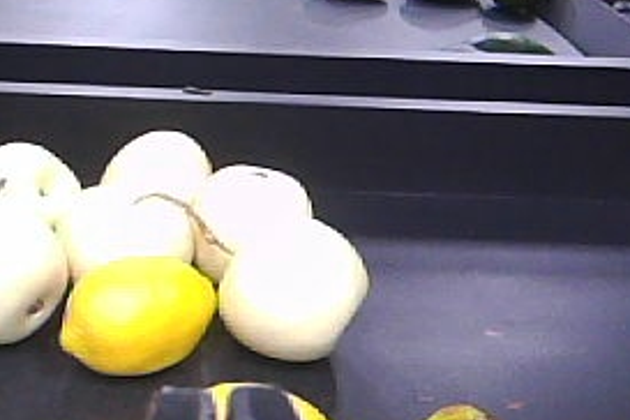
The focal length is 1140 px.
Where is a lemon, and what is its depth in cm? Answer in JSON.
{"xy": [139, 315], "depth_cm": 60.5}
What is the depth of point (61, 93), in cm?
84.6
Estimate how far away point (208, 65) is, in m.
0.946
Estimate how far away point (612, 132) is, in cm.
86.2
